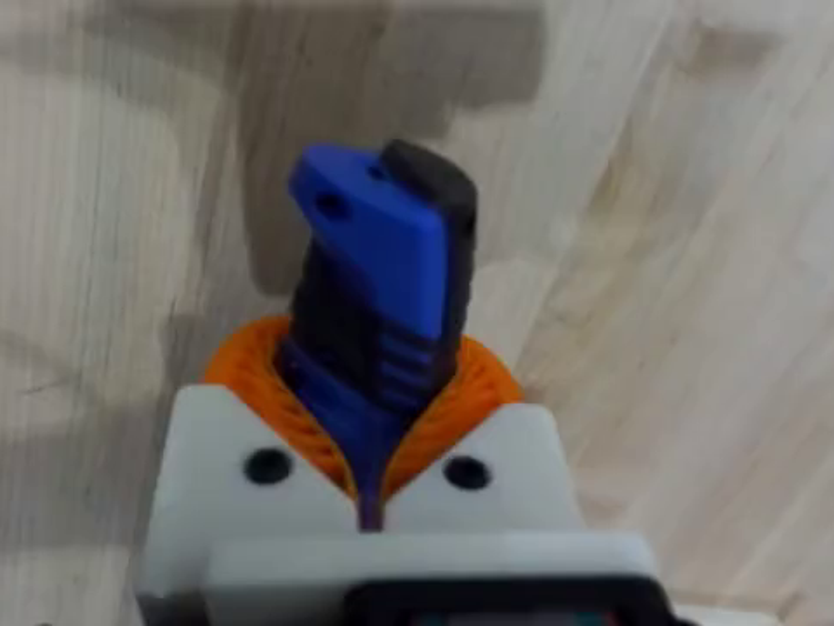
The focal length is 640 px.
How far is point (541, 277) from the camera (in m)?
0.25
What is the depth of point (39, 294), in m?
0.22
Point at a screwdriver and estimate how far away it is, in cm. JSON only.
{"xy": [379, 289], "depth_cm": 16.2}
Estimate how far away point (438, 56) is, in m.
0.21
